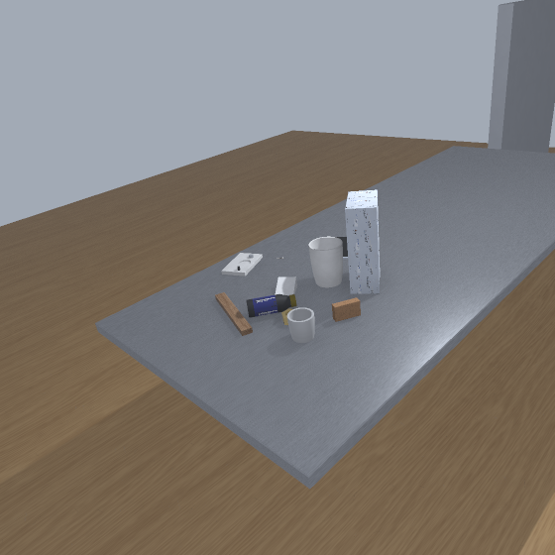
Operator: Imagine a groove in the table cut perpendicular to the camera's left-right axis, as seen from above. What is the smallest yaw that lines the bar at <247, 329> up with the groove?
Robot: around 20 deg
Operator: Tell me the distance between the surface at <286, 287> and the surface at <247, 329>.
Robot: around 0.193 m
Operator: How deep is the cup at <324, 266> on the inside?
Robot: around 0.106 m
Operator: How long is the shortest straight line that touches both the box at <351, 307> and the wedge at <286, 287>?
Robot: around 0.132 m
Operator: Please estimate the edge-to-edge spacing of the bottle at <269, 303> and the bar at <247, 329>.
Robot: around 0.011 m
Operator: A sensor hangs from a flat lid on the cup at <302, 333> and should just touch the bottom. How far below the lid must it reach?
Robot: around 0.055 m
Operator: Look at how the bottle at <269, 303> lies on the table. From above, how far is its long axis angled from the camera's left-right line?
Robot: around 8 deg
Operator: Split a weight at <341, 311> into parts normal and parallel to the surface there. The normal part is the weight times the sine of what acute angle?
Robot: around 1 deg
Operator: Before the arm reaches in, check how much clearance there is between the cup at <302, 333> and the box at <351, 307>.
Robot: around 0.058 m
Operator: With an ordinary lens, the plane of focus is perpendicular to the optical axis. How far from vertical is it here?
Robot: around 27 deg
